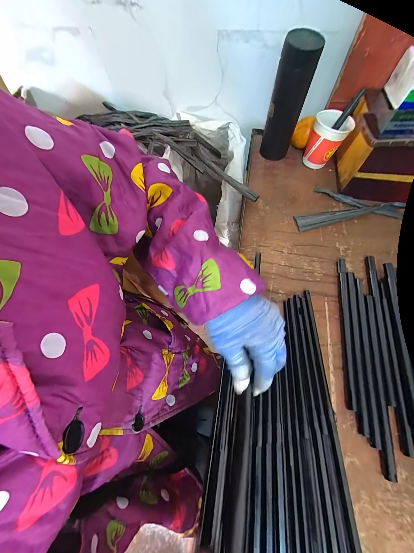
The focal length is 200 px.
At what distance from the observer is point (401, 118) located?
1.149ft

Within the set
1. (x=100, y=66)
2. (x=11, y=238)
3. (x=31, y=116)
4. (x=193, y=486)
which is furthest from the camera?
(x=100, y=66)

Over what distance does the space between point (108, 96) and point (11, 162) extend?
1.872 feet

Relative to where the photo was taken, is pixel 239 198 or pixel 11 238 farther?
pixel 239 198

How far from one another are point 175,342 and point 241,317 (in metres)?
0.188

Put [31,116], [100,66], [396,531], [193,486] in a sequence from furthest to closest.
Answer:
[100,66] > [193,486] > [396,531] > [31,116]

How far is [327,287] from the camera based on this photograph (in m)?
0.337

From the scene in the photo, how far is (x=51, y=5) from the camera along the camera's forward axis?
37.2 centimetres

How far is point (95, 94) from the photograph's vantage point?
502 mm

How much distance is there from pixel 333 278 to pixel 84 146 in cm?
38.9

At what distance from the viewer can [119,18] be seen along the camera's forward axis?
0.372 metres

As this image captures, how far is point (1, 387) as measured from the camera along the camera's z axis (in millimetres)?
99

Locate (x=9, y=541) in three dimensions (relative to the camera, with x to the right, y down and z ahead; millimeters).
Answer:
(-119, 159, 119)

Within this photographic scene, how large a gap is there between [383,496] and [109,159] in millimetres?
487

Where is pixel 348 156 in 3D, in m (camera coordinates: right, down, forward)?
(0.302, -0.254, 0.419)

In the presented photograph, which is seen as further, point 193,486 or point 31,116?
point 193,486

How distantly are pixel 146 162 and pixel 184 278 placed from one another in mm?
145

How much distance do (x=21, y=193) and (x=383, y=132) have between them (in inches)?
22.22

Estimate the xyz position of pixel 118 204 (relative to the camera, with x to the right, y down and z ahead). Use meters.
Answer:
(-0.093, -0.077, 0.208)

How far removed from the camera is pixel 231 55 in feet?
1.394

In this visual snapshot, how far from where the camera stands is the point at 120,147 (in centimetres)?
21.9

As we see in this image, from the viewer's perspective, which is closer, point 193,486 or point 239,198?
point 193,486

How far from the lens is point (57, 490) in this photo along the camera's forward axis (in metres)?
0.138
